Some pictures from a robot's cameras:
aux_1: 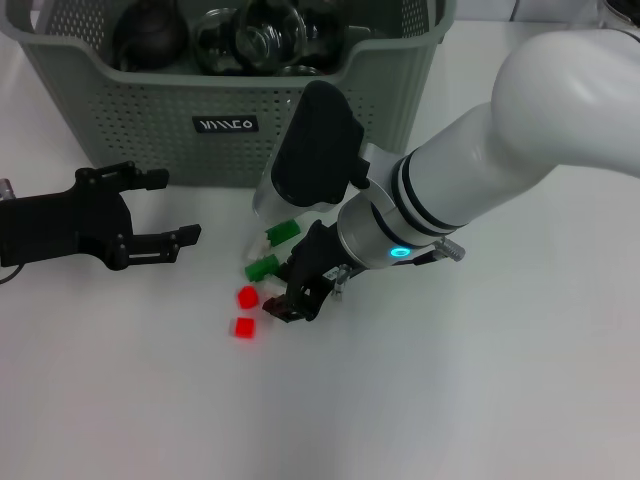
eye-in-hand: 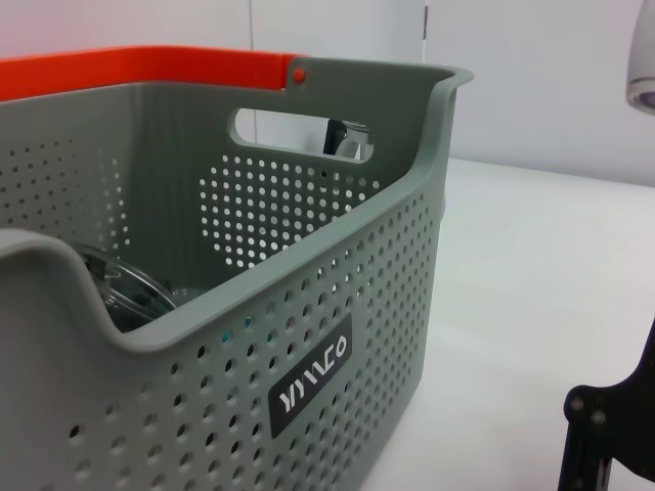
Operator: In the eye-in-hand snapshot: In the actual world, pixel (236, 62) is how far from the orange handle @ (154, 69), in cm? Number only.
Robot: 6.2
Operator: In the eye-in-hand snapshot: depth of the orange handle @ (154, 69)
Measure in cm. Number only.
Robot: 43.8
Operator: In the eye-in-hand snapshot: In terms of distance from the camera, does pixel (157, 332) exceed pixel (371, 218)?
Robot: No
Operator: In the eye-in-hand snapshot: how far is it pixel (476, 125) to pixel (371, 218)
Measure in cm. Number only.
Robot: 72.5
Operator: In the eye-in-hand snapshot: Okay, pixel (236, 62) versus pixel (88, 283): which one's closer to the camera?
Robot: pixel (88, 283)
